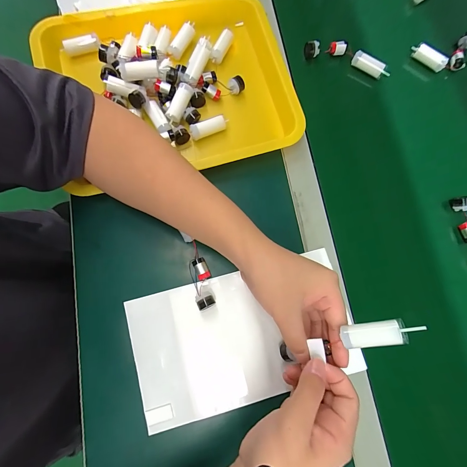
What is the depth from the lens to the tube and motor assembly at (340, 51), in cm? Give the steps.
Edge pixels: (303, 49), (389, 73)
Physical size parallel to the image plane ≈ 14.0 cm
Size in the image = √((389 − 303)² + (73 − 49)²) = 89 px
Focal length ≈ 270 px
Distance from the camera = focal length × physical size / size in the image = 270 × 14.0 / 89 = 42.5 cm
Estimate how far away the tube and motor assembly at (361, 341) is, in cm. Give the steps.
Edge pixels: (280, 354), (425, 326)
Physical size parallel to the image plane ≈ 14.6 cm
Size in the image = √((425 − 280)² + (354 − 326)²) = 148 px
Distance from the camera = focal length × physical size / size in the image = 270 × 14.6 / 148 = 26.6 cm
